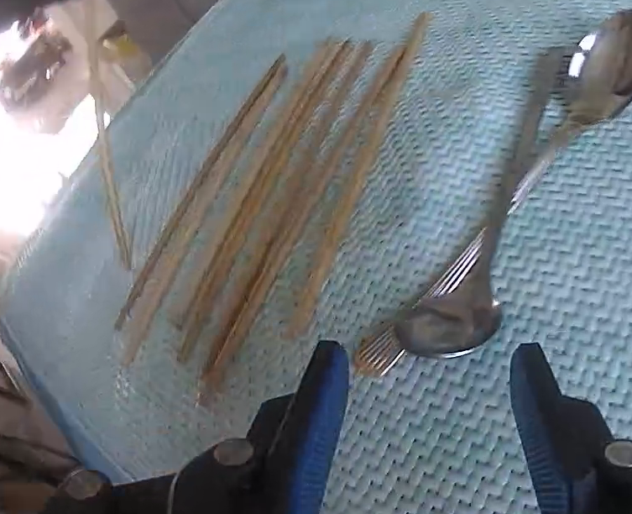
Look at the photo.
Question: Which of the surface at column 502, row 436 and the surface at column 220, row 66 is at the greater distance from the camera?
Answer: the surface at column 220, row 66

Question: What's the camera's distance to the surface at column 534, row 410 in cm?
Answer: ~9 centimeters

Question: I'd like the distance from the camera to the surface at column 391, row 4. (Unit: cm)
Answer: ~34 centimeters

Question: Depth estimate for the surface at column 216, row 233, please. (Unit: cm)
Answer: ~28 centimeters

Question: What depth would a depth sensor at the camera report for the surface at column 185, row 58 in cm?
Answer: ~49 centimeters

